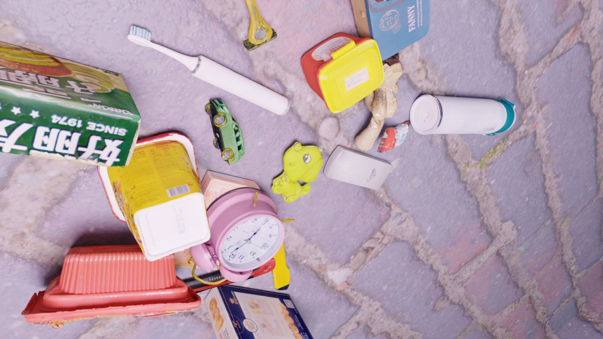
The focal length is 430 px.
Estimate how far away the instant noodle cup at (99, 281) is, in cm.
53.6
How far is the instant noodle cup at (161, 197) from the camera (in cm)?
51.8
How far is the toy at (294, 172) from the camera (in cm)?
67.0
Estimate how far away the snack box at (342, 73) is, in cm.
57.3
